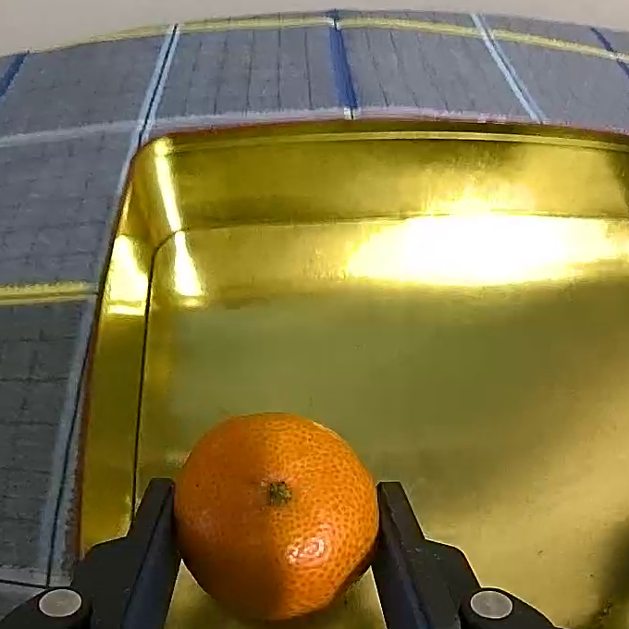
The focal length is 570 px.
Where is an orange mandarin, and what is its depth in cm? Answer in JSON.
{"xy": [275, 516], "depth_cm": 9.6}
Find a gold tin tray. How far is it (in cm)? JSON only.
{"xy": [122, 277], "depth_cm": 16.3}
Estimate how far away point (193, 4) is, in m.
0.43
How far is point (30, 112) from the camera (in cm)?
28.7
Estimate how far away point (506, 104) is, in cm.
27.5
